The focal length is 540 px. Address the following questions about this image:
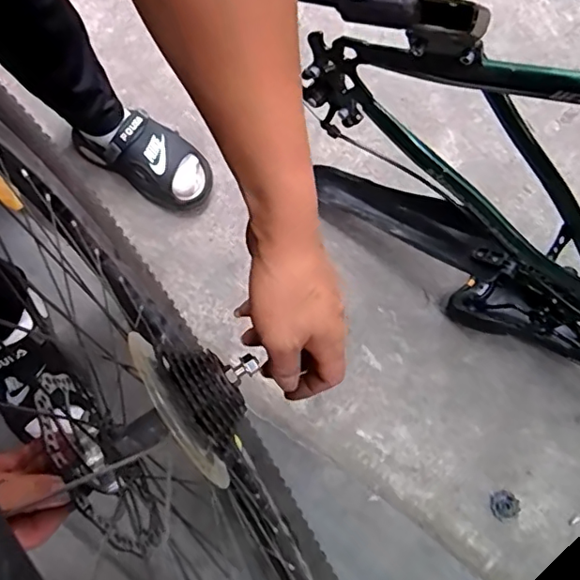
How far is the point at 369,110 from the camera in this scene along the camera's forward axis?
525 millimetres

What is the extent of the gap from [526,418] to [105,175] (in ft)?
2.608

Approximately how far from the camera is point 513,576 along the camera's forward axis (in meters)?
0.753

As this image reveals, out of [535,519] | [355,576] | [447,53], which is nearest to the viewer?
[447,53]

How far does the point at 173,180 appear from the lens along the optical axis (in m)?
0.888

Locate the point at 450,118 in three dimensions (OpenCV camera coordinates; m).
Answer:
(0.294, -0.314, 0.986)

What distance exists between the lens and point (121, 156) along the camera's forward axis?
87.0 cm

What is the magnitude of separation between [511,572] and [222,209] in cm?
70.2

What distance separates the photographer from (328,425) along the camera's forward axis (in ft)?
2.694

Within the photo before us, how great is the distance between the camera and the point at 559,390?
2.730 ft

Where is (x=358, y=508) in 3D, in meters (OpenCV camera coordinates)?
(0.088, 0.282, 0.694)

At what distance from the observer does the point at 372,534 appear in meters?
0.683

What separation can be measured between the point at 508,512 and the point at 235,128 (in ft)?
2.378

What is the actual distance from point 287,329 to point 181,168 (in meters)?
0.624

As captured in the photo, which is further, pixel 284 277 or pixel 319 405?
pixel 319 405

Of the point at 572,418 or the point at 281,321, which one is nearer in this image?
the point at 281,321

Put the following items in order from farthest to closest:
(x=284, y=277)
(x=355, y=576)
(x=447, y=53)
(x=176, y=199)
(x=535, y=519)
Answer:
(x=176, y=199) → (x=535, y=519) → (x=355, y=576) → (x=447, y=53) → (x=284, y=277)

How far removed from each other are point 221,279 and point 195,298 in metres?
0.053

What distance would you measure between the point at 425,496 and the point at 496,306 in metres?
0.302

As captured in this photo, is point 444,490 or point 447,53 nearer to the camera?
point 447,53

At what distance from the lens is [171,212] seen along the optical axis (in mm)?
927

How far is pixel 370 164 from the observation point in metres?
0.950

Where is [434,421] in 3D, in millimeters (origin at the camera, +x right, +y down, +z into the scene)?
(220, 201, 819)
